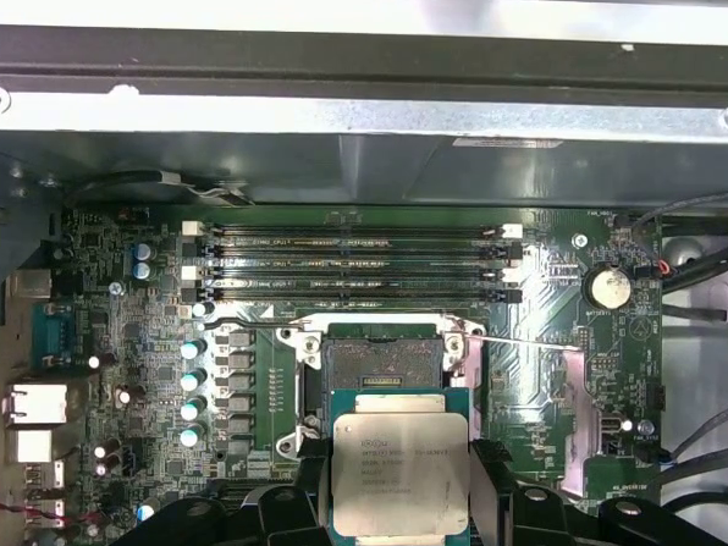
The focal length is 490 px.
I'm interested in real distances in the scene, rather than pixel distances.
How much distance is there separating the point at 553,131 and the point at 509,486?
0.280ft

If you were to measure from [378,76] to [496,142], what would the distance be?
5.7 cm

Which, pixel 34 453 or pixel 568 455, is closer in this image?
pixel 34 453

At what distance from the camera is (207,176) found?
19.6 centimetres

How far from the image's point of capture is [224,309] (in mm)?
238

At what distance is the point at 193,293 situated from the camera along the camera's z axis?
0.220 meters

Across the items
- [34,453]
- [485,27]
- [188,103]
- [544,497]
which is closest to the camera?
[188,103]

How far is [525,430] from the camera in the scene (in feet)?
0.794

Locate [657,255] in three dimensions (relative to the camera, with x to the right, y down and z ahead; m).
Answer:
(0.149, -0.009, 0.242)

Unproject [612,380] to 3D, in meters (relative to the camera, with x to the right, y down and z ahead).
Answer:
(0.127, 0.055, 0.243)

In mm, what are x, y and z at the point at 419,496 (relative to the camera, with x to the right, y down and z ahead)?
(17, 70, 151)

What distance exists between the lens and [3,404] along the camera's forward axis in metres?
0.205

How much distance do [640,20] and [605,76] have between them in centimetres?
23.2

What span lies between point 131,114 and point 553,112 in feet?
0.260

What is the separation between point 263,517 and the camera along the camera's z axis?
4.04 inches

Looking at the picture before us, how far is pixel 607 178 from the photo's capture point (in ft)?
0.578

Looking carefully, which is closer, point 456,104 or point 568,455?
point 456,104

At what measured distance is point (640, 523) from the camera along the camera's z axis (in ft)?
0.328

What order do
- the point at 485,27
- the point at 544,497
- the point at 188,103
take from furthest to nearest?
the point at 485,27, the point at 544,497, the point at 188,103

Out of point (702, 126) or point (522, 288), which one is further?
point (522, 288)

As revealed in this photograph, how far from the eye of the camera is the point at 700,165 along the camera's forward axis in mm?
137

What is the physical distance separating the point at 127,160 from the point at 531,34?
0.724 feet

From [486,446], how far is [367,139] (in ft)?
0.321
